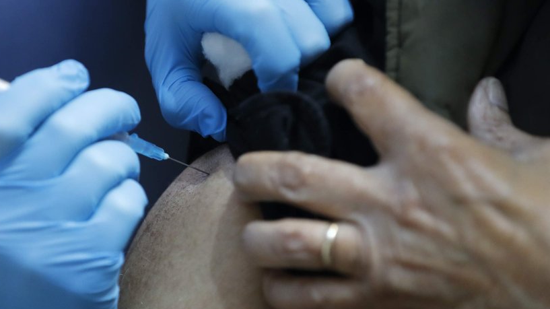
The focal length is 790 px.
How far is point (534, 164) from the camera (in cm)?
29.5
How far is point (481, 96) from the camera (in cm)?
33.0
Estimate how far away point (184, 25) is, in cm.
39.1
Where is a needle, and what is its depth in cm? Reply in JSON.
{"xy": [188, 166], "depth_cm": 38.4}
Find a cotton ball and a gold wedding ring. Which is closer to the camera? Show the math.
Cotton ball: at (226, 57), depth ≈ 37.6 cm
Gold wedding ring: at (328, 245), depth ≈ 29.9 cm
Comparison: 29.9 < 37.6
Closer: gold wedding ring
